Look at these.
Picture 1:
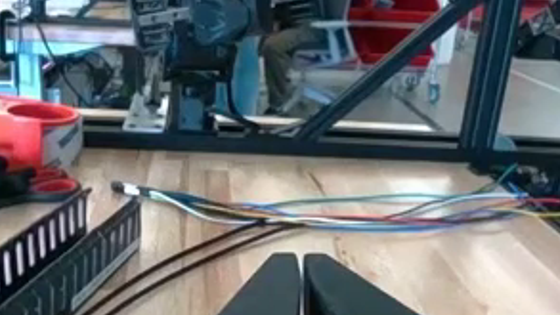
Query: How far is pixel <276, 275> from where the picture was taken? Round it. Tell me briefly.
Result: 4 inches from the camera.
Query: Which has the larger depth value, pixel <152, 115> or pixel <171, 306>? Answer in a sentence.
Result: Pixel <152, 115> is the more distant one.
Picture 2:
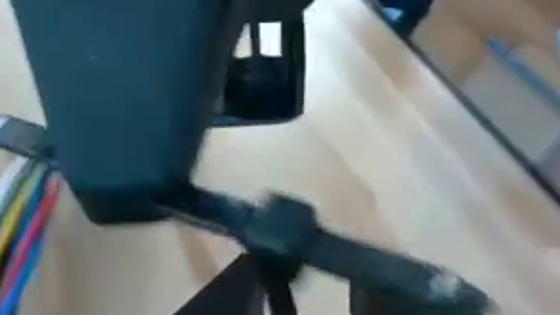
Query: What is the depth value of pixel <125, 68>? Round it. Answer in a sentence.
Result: Pixel <125, 68> sits about 3 inches away.
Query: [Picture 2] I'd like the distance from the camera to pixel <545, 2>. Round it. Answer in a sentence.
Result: It's about 108 inches away.
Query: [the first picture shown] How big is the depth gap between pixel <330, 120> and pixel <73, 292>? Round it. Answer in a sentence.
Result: Pixel <330, 120> is farther by 14 inches.
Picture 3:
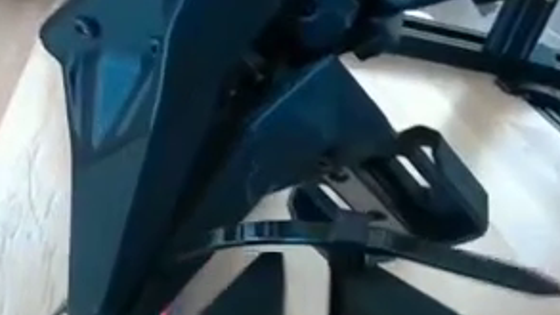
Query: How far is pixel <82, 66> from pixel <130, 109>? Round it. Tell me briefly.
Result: Roughly 1 inch in a straight line.
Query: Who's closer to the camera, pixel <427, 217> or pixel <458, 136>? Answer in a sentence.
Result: Pixel <427, 217> is closest.
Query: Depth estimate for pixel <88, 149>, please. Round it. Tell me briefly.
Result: About 5 inches from the camera.
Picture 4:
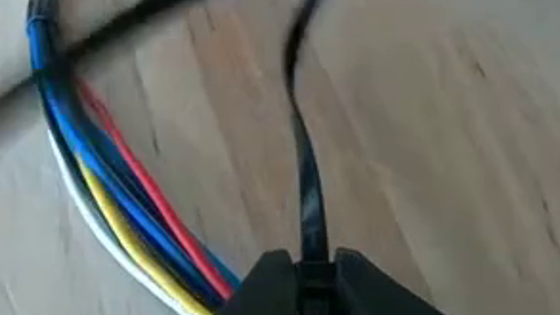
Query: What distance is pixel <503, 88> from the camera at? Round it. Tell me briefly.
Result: Depth: 6 inches.
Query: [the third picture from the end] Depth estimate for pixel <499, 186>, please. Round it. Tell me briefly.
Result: Close to 13 inches.
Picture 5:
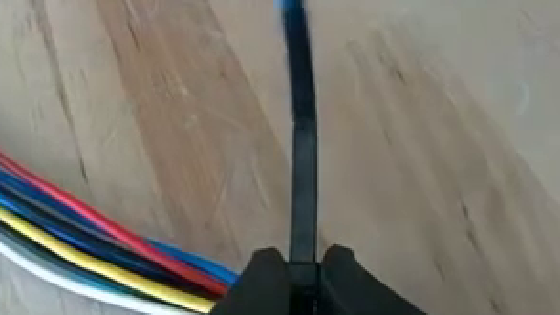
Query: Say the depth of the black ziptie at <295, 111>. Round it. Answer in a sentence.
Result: Its depth is about 6 inches.
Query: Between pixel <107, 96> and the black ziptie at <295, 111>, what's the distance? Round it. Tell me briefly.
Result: Roughly 2 inches.
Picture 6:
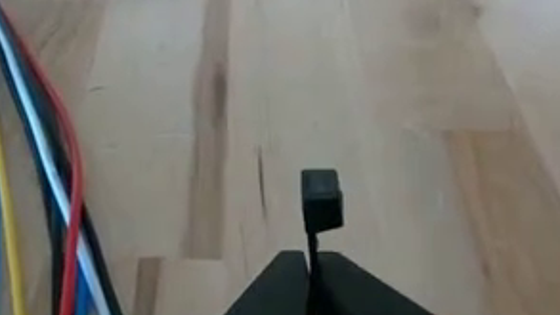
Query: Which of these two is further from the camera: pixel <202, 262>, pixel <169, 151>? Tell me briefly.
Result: Pixel <169, 151>, by depth.
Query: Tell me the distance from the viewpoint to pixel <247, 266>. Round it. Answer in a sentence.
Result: It's about 6 inches away.
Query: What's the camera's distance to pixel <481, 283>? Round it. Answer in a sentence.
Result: I'd estimate 6 inches.
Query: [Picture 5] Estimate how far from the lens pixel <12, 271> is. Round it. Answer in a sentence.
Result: That's 5 inches.
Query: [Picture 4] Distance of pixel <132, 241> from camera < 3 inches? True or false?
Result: False.
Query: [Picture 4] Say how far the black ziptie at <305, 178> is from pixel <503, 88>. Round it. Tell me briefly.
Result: Somewhere around 2 inches.
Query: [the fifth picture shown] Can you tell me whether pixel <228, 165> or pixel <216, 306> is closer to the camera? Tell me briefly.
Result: Closer: pixel <216, 306>
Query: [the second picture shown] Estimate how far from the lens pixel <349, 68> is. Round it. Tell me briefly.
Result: Maybe 15 inches.
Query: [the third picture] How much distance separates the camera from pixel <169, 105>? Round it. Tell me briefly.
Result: Roughly 5 inches.
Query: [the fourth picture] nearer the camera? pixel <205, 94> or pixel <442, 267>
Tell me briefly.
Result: Should be pixel <442, 267>.
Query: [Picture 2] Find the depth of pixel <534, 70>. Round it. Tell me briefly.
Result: 105 inches, roughly.
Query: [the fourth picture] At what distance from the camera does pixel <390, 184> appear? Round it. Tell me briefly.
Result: Maybe 5 inches.
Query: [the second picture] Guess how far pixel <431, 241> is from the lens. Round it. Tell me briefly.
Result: Approximately 11 inches.
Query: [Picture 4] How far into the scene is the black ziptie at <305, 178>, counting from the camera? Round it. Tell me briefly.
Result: 5 inches or so.
